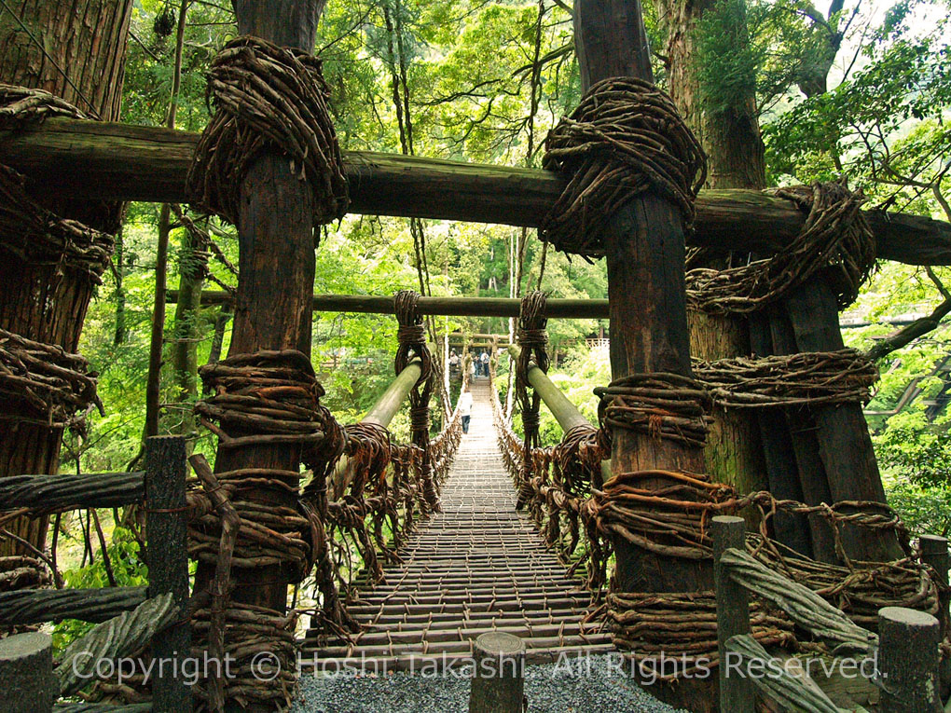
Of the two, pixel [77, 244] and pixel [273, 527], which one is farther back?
pixel [77, 244]
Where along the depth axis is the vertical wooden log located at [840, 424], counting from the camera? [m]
4.00 m
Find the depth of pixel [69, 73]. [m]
3.72 m
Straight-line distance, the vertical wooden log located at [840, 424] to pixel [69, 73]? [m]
5.86 m
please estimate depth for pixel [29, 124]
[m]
3.22 m
